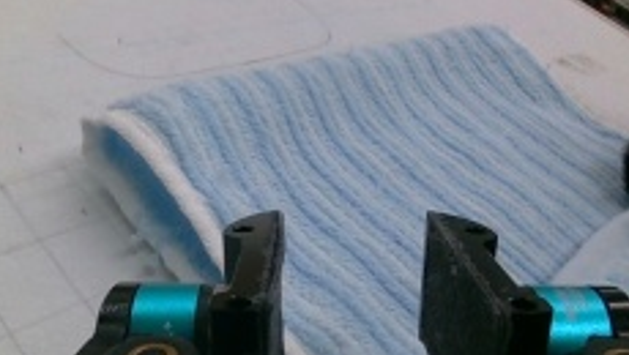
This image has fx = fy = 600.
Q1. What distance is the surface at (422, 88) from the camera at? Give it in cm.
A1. 28.6 cm

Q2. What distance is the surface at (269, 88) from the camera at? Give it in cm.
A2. 22.7 cm

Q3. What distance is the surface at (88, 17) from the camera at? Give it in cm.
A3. 25.6 cm

